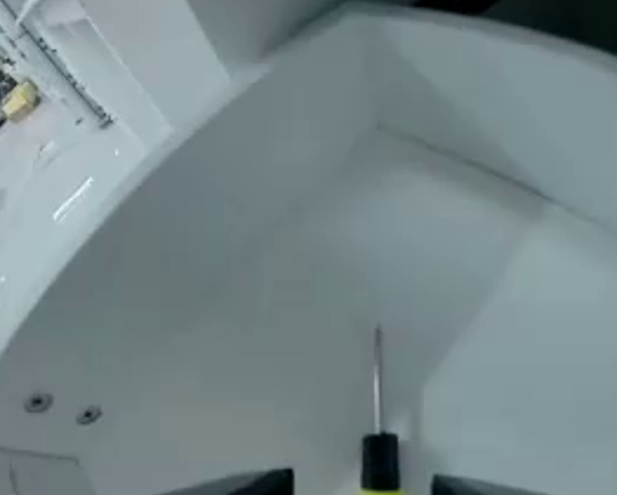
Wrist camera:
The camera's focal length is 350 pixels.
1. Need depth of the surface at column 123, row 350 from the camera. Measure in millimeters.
Around 169 mm.
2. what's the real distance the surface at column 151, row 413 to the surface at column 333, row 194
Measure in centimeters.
14.7 cm
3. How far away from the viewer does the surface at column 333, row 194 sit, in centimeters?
19.4 cm.
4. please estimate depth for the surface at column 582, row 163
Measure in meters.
Approximately 0.126 m.
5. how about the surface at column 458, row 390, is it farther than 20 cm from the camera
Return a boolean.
False
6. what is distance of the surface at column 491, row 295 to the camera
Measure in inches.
Close to 5.5 in.
